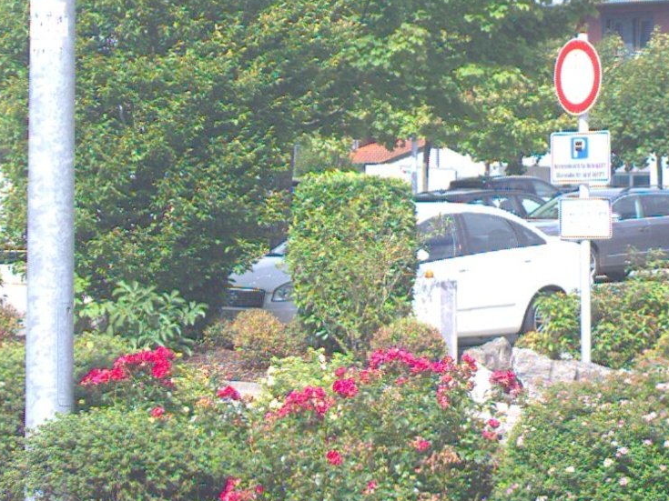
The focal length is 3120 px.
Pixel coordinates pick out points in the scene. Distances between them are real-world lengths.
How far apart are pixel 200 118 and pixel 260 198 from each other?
92 cm

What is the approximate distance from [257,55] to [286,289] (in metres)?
2.89

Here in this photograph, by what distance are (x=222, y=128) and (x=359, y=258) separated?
6.14 ft

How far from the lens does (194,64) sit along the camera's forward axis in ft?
86.4

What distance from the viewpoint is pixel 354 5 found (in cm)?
2751

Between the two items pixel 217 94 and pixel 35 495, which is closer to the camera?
pixel 35 495

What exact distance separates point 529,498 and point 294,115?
53.1 ft

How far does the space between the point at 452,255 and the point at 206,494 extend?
1754cm

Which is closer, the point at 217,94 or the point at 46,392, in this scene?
the point at 46,392

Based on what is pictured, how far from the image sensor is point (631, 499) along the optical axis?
10261 millimetres

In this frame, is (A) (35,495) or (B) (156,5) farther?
(B) (156,5)

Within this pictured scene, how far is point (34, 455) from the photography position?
1267 cm

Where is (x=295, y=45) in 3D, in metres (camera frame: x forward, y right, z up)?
(26.86, -0.34, 1.75)

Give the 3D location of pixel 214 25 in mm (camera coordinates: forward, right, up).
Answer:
(26455, -1020, 1906)

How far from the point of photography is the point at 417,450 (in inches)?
437

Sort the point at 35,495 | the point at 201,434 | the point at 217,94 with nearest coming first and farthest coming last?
the point at 201,434, the point at 35,495, the point at 217,94

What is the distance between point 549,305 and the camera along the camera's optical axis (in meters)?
30.2

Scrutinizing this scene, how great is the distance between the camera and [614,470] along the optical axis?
10.4 metres

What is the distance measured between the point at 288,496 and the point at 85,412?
960 millimetres

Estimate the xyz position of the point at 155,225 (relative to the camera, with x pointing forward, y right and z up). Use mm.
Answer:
(27066, -1561, 223)

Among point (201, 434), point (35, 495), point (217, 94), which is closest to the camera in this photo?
point (201, 434)

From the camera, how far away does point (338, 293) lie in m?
24.9

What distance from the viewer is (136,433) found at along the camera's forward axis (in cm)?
1165
